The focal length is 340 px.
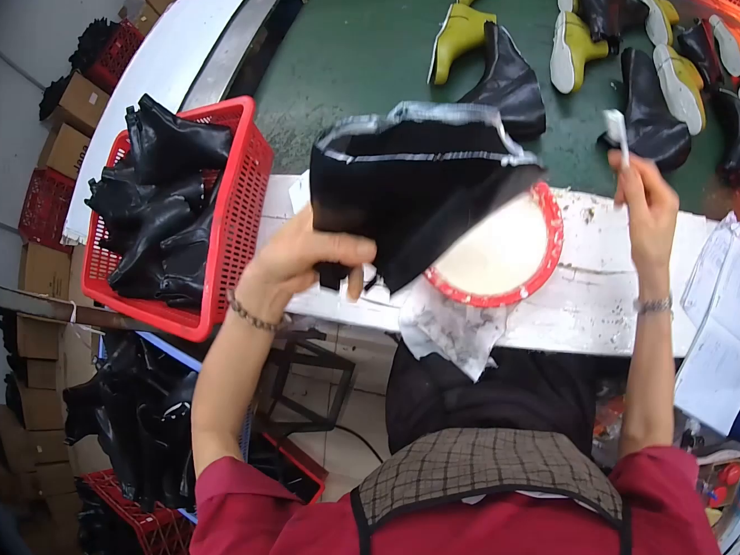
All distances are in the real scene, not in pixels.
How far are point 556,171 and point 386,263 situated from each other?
0.374 m

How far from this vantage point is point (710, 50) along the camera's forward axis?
1.080ft

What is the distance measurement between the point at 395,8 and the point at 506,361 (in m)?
0.828

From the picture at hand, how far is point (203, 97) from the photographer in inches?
28.21

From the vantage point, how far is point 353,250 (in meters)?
0.269

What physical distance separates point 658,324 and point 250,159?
616 millimetres

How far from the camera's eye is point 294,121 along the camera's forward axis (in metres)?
0.656

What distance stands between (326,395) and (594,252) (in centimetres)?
112.9

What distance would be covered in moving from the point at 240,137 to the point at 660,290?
1.913 ft

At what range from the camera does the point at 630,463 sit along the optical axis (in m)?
0.233

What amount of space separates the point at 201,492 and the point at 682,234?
2.342 feet

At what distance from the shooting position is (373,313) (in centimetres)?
51.3

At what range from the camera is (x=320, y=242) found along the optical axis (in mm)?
267

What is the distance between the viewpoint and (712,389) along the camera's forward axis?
1.051ft

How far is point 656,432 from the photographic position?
26.9 centimetres

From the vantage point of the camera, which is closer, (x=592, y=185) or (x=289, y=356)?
(x=592, y=185)

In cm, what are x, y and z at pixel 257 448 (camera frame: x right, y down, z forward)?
(-44.7, 63.7, 112.9)

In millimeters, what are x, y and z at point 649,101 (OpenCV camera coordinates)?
(484, -313, 394)

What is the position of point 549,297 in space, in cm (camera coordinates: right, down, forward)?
(25.2, 3.2, 43.7)
